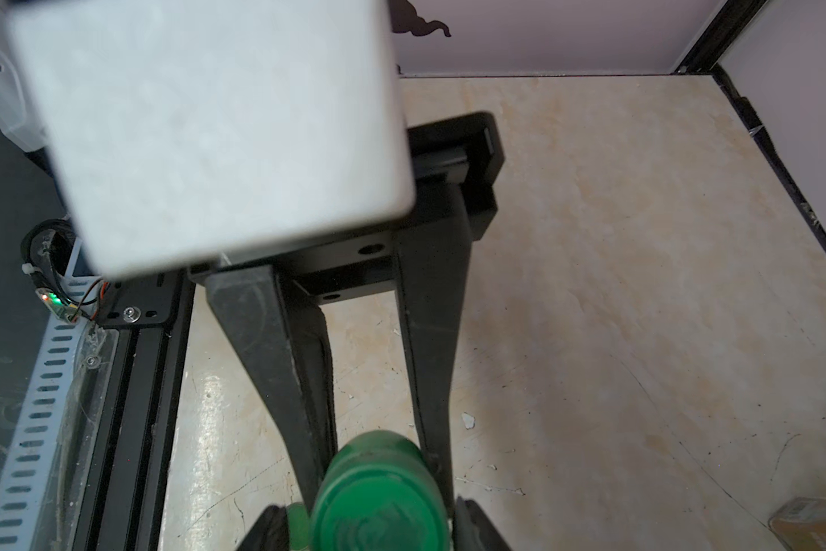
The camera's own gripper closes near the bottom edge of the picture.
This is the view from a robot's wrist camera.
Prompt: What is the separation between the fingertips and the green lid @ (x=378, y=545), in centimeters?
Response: About 0.8 centimeters.

